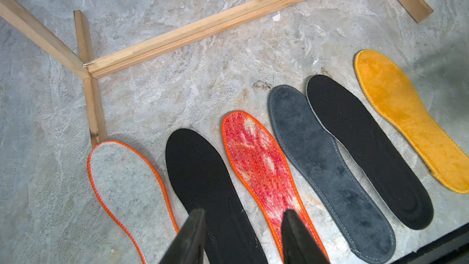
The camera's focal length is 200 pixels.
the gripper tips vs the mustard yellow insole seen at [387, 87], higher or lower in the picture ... lower
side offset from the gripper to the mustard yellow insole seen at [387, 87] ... right 239 mm
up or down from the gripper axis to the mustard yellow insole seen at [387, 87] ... down
